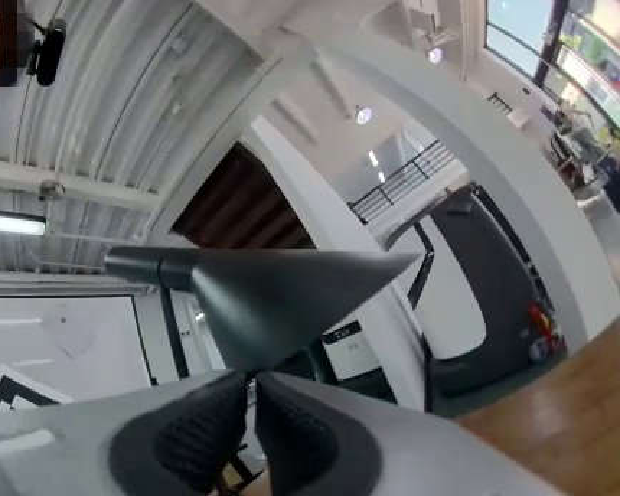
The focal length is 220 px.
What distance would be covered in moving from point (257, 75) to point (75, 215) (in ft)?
7.13

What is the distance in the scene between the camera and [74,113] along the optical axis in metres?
0.82

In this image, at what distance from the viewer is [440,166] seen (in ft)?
19.59

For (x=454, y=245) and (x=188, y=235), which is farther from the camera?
(x=188, y=235)

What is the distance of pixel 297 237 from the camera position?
2625 mm

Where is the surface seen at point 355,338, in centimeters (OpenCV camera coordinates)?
(38.8, 71.8, 171.4)

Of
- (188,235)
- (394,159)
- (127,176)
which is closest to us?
(127,176)

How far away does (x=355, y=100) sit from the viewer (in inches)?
216.27

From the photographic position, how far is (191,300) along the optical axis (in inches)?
130.03

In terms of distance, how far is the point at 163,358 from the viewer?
2350mm

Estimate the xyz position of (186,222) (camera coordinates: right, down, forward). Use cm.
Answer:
(-136.1, -30.6, 216.6)

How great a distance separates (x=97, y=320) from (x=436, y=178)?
23.675 feet

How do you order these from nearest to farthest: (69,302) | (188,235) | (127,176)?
(69,302), (127,176), (188,235)

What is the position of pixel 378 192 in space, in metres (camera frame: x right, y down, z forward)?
(2.214, -1.762, 7.056)

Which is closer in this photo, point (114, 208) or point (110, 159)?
point (110, 159)

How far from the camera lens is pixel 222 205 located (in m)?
2.29

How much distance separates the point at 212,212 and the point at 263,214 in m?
0.58

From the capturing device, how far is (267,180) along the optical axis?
2.18 metres

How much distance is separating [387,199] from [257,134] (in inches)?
233.69

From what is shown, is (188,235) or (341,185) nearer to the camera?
(188,235)

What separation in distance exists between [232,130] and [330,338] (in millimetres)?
1924

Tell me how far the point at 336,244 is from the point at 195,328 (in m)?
3.01

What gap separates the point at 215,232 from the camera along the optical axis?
244.4 cm
